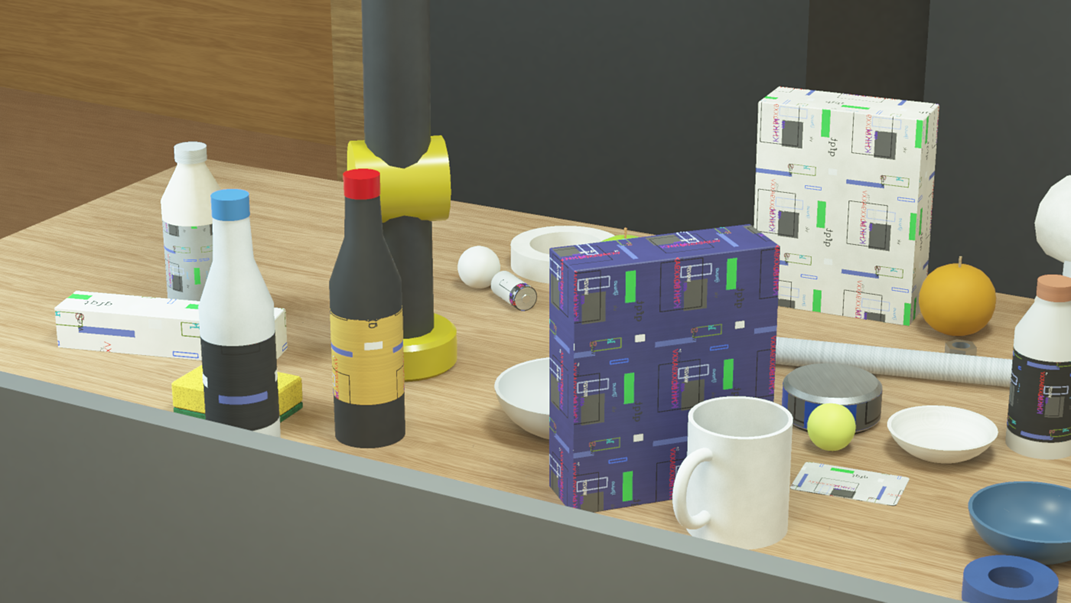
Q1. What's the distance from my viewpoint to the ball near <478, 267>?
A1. 6.7 feet

